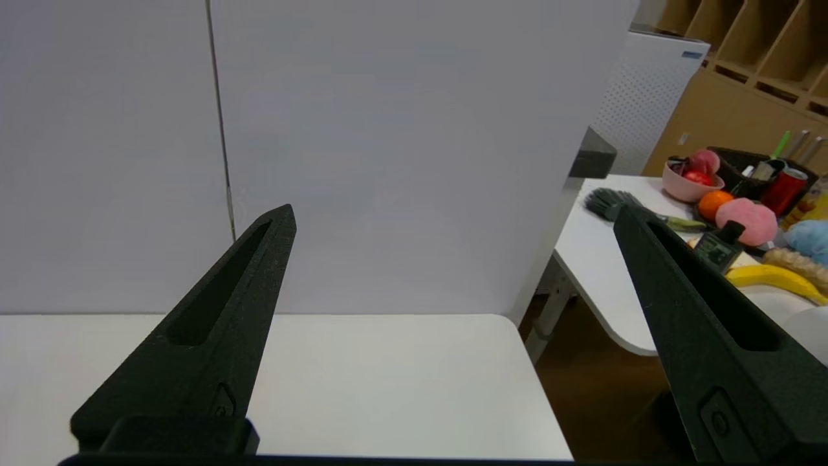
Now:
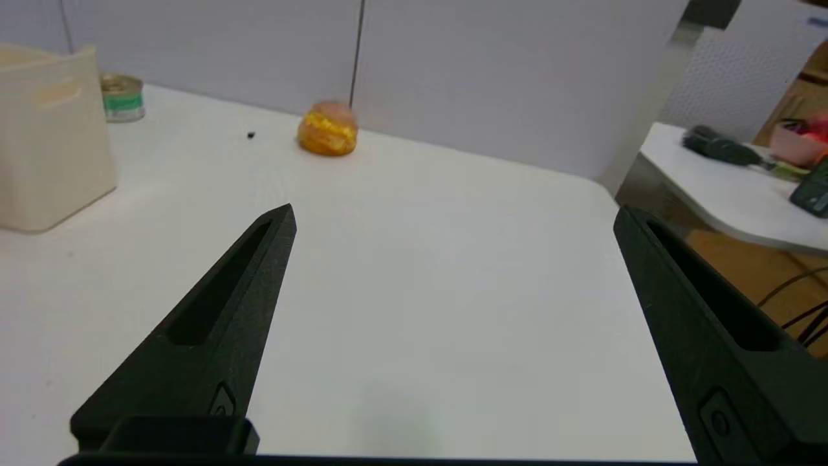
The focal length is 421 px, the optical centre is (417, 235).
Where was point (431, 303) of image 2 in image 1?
out of view
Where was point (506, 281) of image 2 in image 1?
out of view
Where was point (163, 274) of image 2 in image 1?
out of view
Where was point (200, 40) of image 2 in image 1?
[51, 274]
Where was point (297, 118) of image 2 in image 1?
hidden
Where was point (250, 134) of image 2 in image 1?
hidden
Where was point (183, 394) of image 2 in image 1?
on the gripper
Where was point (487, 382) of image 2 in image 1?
out of view
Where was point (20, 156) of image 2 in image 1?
out of view
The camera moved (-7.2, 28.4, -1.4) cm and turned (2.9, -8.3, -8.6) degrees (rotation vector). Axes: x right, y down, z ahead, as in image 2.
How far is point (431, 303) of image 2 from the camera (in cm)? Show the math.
In image 1: out of view, so can't triangulate
Estimated depth: about 34.7 cm
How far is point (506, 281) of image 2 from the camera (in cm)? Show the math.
In image 1: out of view, so can't triangulate
Estimated depth: about 39.1 cm
